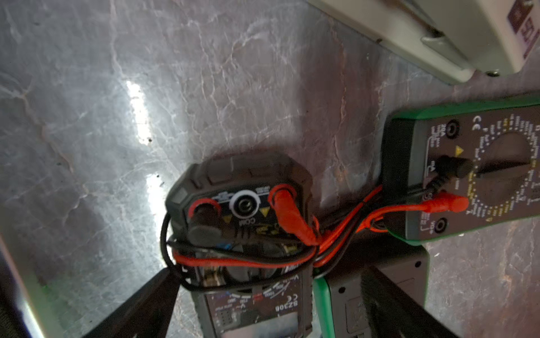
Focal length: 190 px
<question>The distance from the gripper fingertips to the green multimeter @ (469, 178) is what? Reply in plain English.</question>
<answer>I estimate 13.1 centimetres.</answer>
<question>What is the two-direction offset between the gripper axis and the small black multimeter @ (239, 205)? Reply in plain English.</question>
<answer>1.4 centimetres left and 3.2 centimetres up.</answer>
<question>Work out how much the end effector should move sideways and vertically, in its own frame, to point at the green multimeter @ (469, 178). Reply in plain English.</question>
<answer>You'd move 12.2 centimetres right and 3.1 centimetres up.</answer>
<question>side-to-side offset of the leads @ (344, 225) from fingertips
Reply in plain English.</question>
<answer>Maybe 5.2 centimetres right.</answer>
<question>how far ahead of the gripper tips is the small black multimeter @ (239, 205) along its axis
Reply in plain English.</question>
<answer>1.1 centimetres more.</answer>
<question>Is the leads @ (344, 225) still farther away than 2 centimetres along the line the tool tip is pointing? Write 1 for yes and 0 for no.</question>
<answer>1</answer>
